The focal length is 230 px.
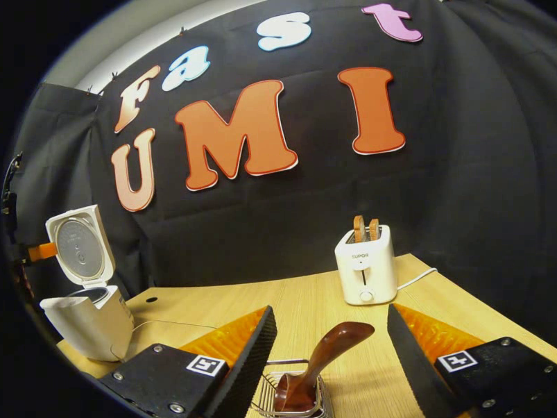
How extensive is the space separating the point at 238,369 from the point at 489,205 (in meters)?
0.696

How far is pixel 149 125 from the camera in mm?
659

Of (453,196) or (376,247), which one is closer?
(376,247)

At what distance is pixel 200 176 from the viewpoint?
0.657 metres

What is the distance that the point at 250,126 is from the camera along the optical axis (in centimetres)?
59.7

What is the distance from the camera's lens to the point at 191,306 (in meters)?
0.605

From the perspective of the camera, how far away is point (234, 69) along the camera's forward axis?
1.900 feet

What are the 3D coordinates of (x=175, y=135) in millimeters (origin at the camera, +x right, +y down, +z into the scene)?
(-355, -271, 648)

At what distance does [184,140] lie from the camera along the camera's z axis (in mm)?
646

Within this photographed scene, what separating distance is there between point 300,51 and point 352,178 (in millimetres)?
488

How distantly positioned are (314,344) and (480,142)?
71.7 cm

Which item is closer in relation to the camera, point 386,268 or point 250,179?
point 386,268

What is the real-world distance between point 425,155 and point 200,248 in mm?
786

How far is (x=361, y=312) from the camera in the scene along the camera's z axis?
0.391 m

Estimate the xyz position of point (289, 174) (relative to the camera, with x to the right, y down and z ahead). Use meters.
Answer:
(0.029, -0.107, 0.606)

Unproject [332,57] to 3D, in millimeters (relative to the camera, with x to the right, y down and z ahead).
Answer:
(130, -520, 510)

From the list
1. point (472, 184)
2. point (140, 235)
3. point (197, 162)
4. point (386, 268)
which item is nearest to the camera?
point (386, 268)

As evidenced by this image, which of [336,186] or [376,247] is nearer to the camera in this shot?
[376,247]

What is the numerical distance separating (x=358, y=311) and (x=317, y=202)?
1.134 ft

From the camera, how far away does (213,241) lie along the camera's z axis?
27.55 inches

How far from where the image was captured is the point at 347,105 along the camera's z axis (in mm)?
534

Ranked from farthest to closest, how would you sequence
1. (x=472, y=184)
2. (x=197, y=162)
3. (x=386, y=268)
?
1. (x=197, y=162)
2. (x=472, y=184)
3. (x=386, y=268)

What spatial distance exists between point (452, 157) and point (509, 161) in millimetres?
188
